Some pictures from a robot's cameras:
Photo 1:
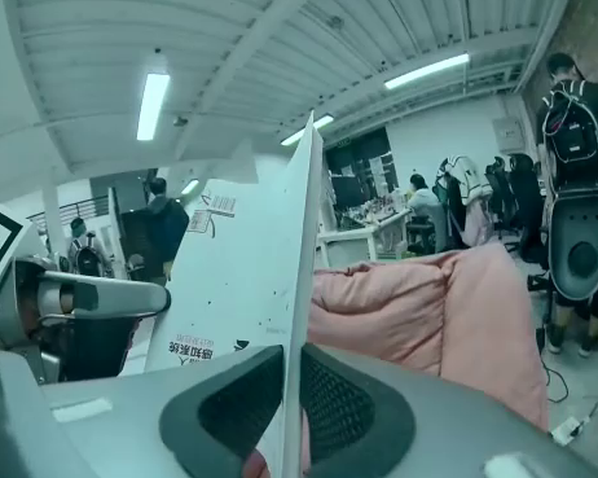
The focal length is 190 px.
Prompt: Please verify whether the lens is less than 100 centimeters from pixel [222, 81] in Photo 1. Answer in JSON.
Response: {"estimate": false}

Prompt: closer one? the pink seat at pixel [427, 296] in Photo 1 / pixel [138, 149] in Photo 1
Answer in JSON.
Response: {"estimate": "pink seat at pixel [427, 296] in Photo 1"}

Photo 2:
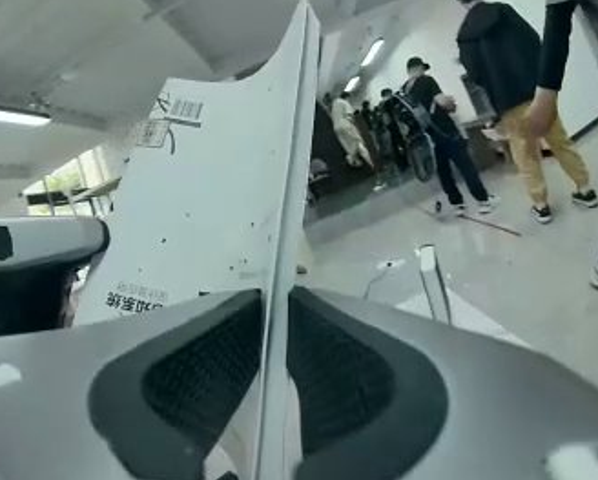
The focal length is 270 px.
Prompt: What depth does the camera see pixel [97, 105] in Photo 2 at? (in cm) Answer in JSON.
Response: {"estimate_cm": 276}

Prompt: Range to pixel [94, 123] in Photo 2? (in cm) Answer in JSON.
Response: {"estimate_cm": 303}

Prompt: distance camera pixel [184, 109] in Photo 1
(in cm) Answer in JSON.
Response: {"estimate_cm": 228}

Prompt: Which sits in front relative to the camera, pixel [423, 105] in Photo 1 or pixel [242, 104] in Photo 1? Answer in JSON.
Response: {"estimate": "pixel [242, 104] in Photo 1"}

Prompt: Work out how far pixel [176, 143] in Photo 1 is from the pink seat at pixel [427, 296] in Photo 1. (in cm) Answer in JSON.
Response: {"estimate_cm": 419}

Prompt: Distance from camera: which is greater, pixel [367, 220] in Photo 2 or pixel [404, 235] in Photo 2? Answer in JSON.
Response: {"estimate": "pixel [367, 220] in Photo 2"}

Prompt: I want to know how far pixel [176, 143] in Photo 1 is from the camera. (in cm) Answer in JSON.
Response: {"estimate_cm": 311}

